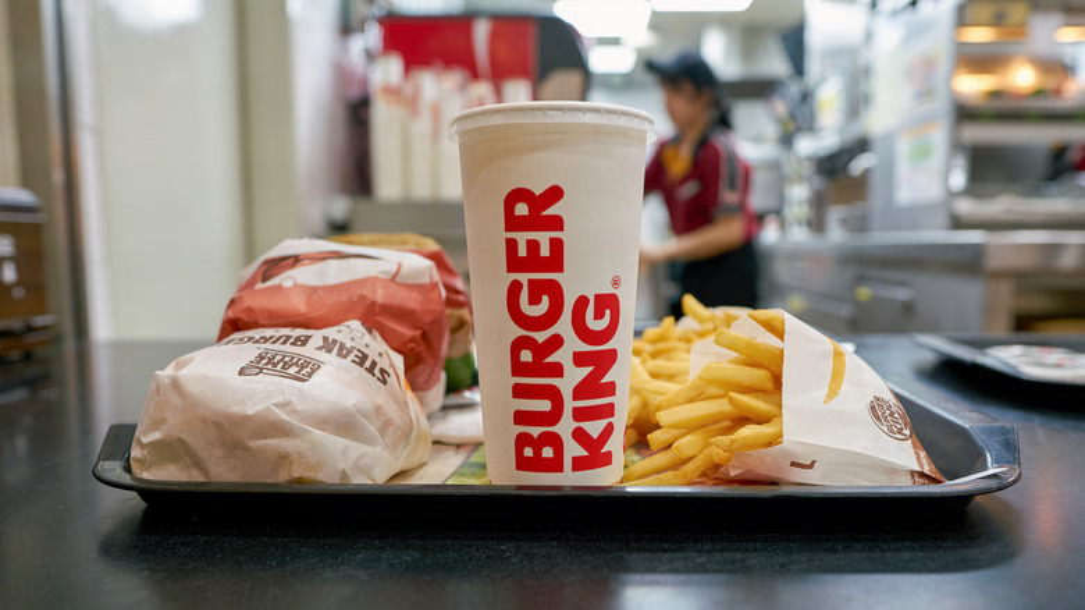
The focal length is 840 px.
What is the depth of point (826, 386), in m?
0.39
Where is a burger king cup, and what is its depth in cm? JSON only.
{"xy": [554, 283], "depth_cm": 37.2}
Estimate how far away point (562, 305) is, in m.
0.37
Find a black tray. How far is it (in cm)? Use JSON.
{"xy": [490, 500], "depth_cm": 34.7}
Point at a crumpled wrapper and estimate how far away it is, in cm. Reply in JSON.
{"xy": [284, 410], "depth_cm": 36.2}
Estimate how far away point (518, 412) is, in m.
0.38
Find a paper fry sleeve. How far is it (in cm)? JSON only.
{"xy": [833, 421], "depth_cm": 37.5}
